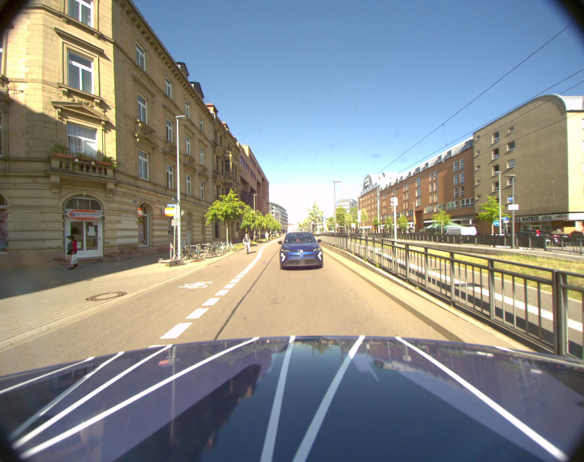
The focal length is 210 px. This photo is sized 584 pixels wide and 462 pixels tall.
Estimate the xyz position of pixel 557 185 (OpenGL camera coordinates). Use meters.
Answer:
(33.72, 6.02, -26.18)

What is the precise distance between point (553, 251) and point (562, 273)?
5373 millimetres

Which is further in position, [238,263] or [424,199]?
[424,199]

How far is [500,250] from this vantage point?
12384 millimetres

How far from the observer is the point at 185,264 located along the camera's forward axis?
11745 millimetres

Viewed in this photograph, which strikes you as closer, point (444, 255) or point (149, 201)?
point (444, 255)

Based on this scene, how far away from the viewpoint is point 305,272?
8.41 m

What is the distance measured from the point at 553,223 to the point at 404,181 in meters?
39.6

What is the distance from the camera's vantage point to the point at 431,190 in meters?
51.7

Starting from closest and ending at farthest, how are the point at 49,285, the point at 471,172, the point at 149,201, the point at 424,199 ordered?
1. the point at 49,285
2. the point at 149,201
3. the point at 471,172
4. the point at 424,199

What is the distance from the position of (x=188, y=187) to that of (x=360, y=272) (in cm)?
1917

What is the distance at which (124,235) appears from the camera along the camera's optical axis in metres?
12.5

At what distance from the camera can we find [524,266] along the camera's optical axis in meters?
8.82

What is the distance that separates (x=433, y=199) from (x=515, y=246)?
157 feet

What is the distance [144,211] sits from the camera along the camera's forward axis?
15.0 meters

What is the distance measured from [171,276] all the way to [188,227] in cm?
1324

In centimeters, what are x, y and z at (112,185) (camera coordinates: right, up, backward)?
(-993, 260, -1127)

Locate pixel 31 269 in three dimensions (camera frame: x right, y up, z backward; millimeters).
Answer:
(-12454, -1729, -9771)

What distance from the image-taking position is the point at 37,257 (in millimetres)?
9877

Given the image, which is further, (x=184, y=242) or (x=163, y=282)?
(x=184, y=242)

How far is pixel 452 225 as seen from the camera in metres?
38.8

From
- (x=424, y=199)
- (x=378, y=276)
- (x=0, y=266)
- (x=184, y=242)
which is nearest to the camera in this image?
(x=378, y=276)

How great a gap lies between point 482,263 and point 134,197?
65.0ft
